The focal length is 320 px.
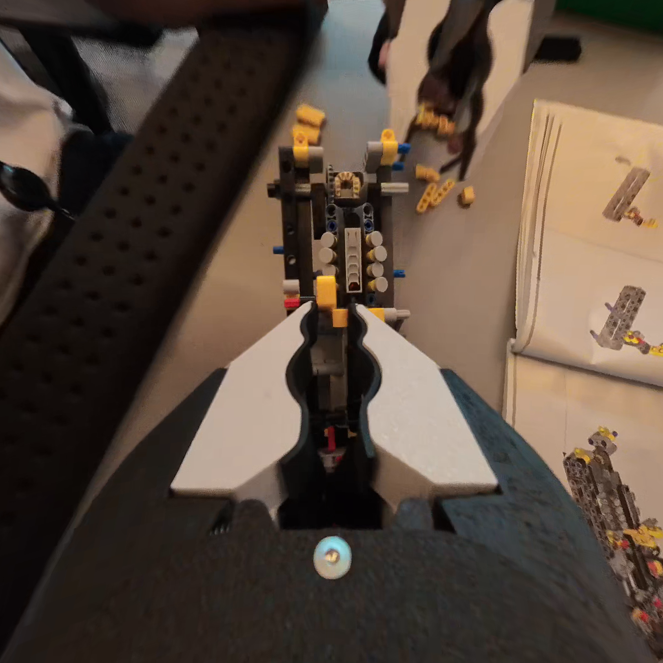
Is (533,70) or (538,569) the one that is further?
(533,70)

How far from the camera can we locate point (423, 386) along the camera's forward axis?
0.286 ft

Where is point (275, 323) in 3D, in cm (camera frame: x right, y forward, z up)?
(-4.5, 25.7, 0.6)

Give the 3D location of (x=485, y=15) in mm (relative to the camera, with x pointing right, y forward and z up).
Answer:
(92, 191, 187)

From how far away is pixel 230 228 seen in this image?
0.914 ft

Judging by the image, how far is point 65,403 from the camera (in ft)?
0.716

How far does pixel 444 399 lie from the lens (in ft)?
0.271

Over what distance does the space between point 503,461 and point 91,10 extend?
1.712ft

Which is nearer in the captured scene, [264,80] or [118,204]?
[118,204]

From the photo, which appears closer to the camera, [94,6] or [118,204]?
[118,204]

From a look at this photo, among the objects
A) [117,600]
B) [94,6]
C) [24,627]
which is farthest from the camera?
[94,6]

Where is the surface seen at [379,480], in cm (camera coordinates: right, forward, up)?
(1.1, 7.0, -3.4)

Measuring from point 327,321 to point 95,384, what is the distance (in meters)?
0.179

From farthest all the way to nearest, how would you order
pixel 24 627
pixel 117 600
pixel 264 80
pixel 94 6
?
pixel 94 6, pixel 264 80, pixel 24 627, pixel 117 600

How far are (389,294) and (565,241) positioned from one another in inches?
8.06

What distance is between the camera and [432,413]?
3.11 inches

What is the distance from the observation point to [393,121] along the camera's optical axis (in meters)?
0.198

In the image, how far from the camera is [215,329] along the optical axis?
255 mm

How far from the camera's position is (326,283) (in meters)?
0.145

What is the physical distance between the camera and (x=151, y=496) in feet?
0.203

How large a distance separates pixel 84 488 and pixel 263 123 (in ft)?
1.065

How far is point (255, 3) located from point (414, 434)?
40.5 centimetres

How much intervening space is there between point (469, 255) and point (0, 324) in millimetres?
412
